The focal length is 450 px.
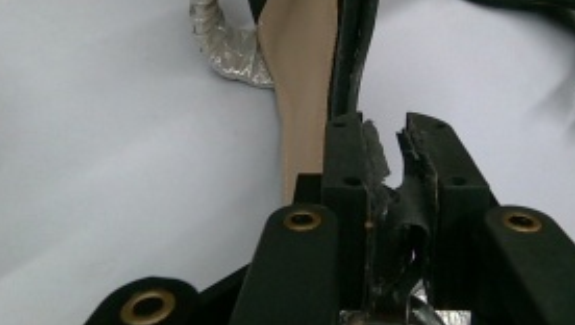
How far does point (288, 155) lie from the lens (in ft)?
0.61

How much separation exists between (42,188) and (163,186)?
1.69 inches

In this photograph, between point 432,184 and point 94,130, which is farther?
point 94,130

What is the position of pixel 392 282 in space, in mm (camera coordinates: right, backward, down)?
(20, -84, 22)

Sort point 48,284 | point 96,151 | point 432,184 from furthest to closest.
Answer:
1. point 96,151
2. point 48,284
3. point 432,184

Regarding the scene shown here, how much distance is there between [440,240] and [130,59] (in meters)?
0.18

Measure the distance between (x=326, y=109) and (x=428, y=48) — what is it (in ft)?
0.40

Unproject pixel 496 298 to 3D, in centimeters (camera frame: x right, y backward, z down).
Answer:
(3.3, -6.8, 2.1)

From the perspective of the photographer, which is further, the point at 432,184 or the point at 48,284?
the point at 48,284

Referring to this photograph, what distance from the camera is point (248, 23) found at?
23.7 centimetres

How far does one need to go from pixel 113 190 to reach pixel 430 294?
139mm

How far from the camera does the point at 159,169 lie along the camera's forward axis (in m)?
0.19

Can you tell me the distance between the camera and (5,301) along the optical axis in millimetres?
162

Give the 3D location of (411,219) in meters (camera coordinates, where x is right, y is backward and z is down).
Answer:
(0.023, -0.082, 0.011)

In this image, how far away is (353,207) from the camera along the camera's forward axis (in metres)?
0.08

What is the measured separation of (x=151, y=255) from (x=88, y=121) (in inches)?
2.58

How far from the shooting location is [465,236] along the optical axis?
0.08 m

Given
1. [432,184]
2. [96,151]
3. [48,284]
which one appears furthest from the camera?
[96,151]

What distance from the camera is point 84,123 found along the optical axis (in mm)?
198

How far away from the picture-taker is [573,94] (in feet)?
0.79

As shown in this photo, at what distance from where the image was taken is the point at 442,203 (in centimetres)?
7.7

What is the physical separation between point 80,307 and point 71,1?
0.15m

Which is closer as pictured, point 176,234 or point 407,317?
point 407,317
